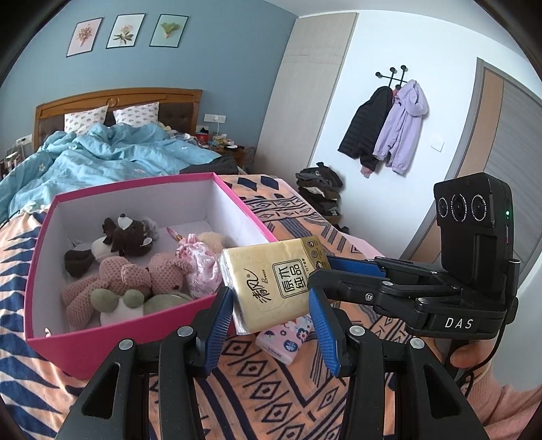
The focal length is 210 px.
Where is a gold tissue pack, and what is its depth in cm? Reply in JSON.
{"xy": [271, 281], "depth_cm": 12.2}
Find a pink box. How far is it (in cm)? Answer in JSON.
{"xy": [112, 335], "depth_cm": 11.2}
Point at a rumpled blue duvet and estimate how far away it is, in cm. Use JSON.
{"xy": [101, 159], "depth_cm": 78.8}
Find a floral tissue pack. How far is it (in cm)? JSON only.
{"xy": [288, 335], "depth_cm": 23.7}
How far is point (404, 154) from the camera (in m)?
1.101
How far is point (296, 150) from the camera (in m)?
1.942
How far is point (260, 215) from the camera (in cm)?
48.2
